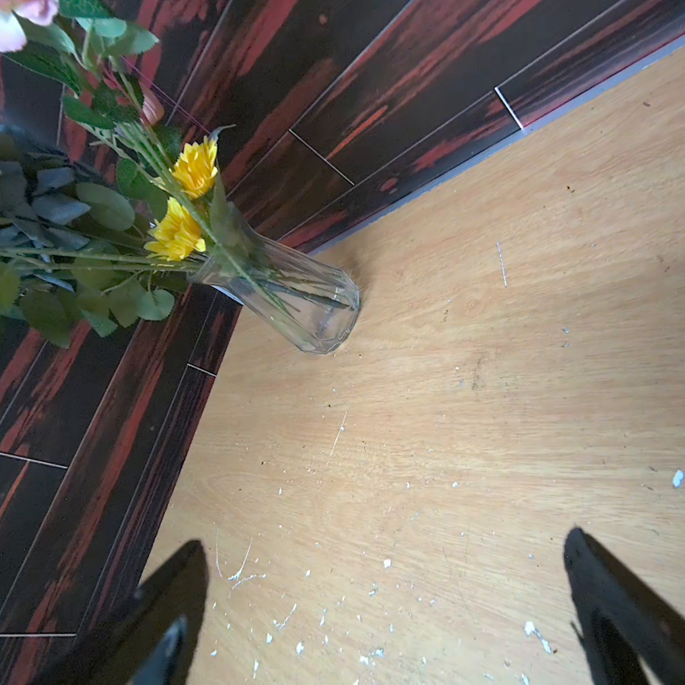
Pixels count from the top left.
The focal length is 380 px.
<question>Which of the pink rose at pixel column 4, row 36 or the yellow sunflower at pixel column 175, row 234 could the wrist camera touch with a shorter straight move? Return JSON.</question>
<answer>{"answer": "the pink rose"}</answer>
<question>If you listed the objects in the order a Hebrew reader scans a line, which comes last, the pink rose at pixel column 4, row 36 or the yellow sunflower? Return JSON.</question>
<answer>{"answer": "the pink rose"}</answer>
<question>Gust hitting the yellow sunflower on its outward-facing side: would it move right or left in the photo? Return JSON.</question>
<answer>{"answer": "right"}</answer>
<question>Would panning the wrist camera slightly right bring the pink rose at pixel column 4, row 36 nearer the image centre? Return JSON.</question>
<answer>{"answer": "no"}</answer>
